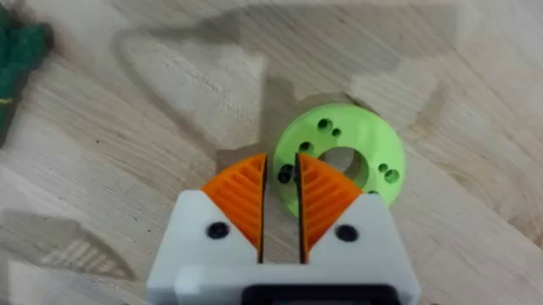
Find the depth of the bright green disc at 344,161.
(A) 43.9 cm (B) 31.4 cm (C) 22.4 cm (D) 61.6 cm
Answer: C
What's the camera's distance to the spot at 282,153?
(A) 9.7 cm (B) 45.1 cm (C) 20.9 cm (D) 97.5 cm
Answer: C
The spot at 436,142 is how far from the camera?
(A) 13.8 cm (B) 22.2 cm (C) 8.6 cm
Answer: B
Now find how far the spot at 130,14 is from the bright green disc at 344,161.
(A) 12.2 cm (B) 33.7 cm (C) 17.1 cm (D) 24.0 cm
Answer: C
Let me know the depth of the spot at 329,61.
(A) 40.1 cm (B) 20.4 cm
Answer: B
How far is the spot at 417,30 from me, looking through this camera?
(A) 4.2 cm (B) 9.1 cm (C) 43.8 cm (D) 20.0 cm
Answer: D
